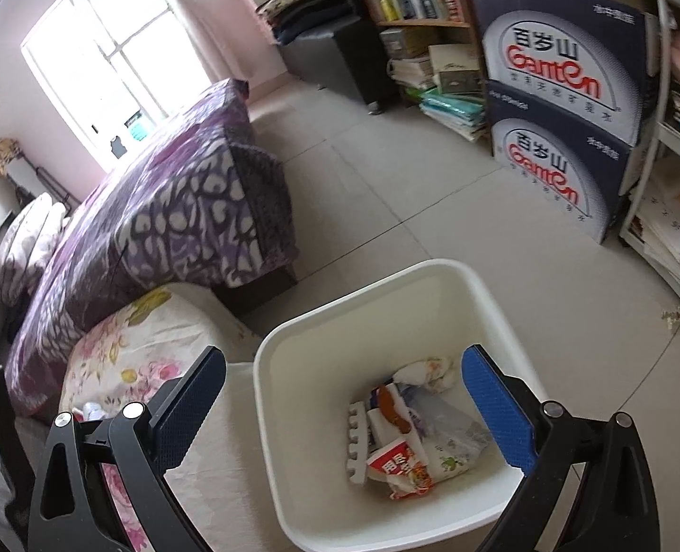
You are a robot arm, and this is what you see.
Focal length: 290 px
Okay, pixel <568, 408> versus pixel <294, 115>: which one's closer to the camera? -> pixel <568, 408>
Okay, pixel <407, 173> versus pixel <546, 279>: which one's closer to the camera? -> pixel <546, 279>
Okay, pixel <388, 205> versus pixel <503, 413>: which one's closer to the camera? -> pixel <503, 413>
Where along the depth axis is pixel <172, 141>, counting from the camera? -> approx. 683 mm
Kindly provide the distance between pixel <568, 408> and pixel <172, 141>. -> approx. 1105 mm
